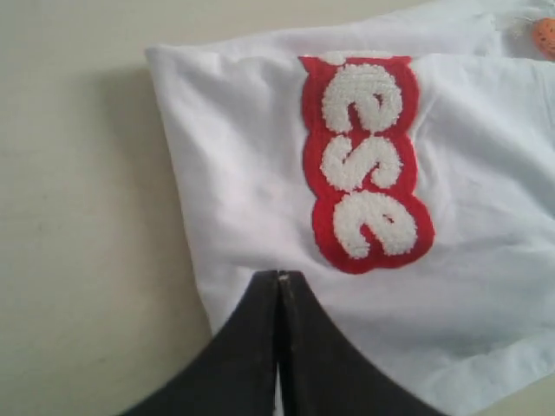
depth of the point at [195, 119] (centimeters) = 22.8
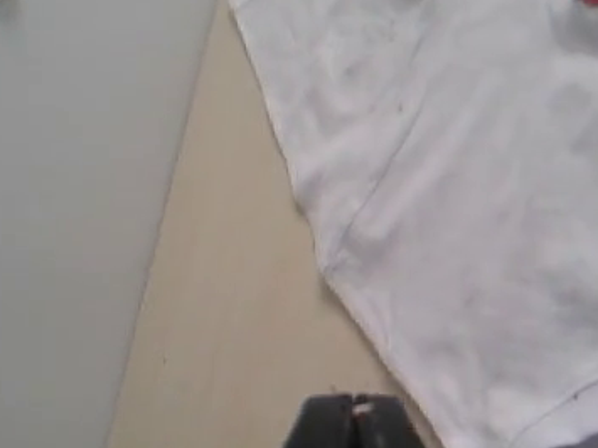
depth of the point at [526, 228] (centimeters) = 32.0
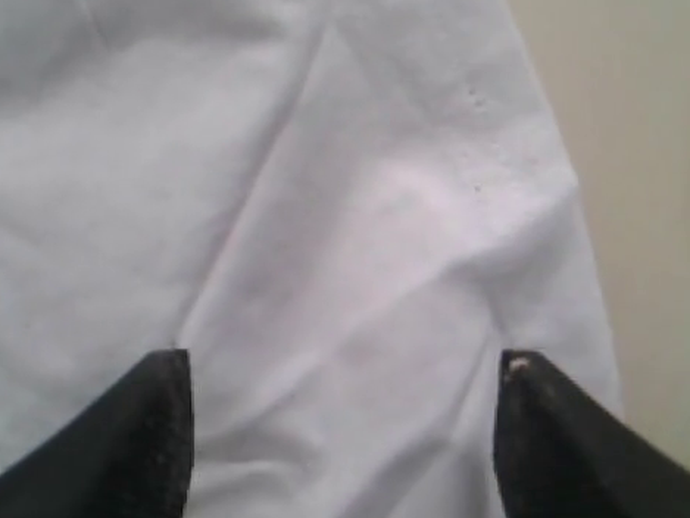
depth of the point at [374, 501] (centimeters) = 17.0
